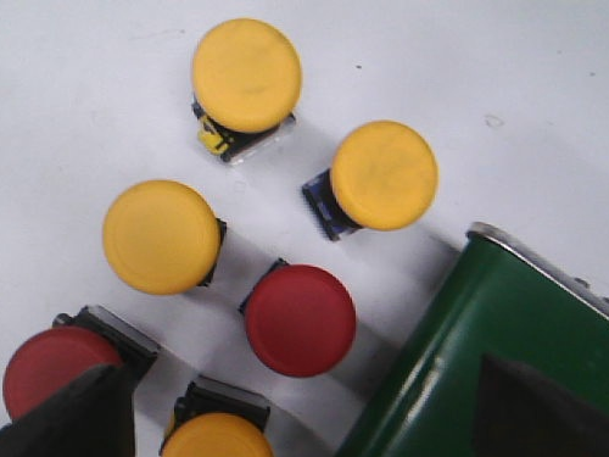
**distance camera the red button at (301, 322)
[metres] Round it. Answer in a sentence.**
From the lens, the red button at (301, 322) is about 0.20 m away.

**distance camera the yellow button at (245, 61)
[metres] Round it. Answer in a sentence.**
From the lens, the yellow button at (245, 61) is about 0.20 m away.

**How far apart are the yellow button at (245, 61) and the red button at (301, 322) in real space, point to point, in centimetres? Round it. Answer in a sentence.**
The real-world distance between the yellow button at (245, 61) and the red button at (301, 322) is approximately 9 cm.

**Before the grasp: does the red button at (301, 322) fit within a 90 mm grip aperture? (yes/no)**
Yes.

